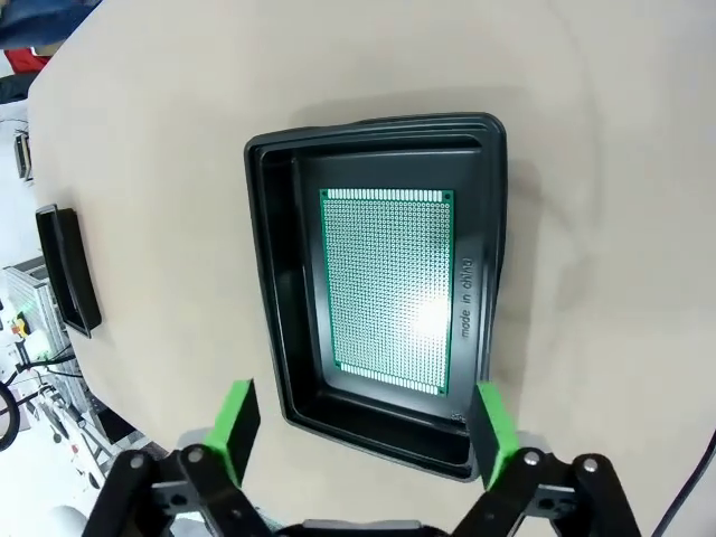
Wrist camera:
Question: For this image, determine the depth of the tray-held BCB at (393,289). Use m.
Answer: 0.225 metres.

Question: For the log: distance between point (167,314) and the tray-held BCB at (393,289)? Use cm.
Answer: 25.9 centimetres.

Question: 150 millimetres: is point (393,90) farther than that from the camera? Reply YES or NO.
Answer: YES.

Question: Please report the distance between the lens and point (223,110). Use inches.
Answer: 10.0 inches.

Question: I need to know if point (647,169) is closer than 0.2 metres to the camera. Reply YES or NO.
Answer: YES.

